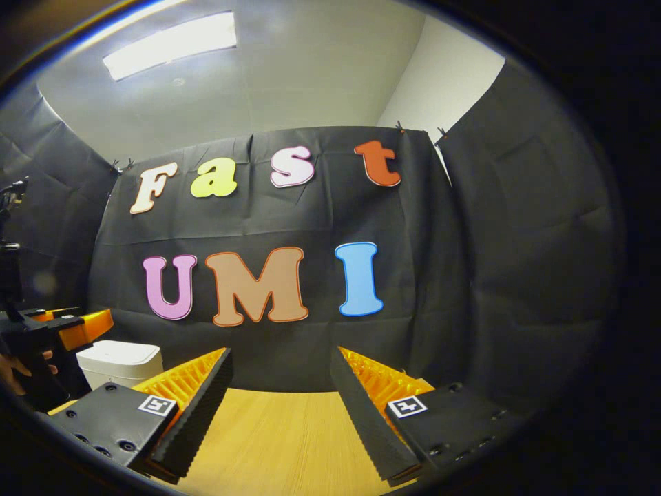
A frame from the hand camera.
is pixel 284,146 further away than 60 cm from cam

yes

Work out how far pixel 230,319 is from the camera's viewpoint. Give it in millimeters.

688 mm

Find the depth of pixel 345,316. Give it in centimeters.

73.2 cm

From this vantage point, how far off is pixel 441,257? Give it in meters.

0.806 m

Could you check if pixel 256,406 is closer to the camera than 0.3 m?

no

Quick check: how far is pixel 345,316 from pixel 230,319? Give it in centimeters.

40.0 cm

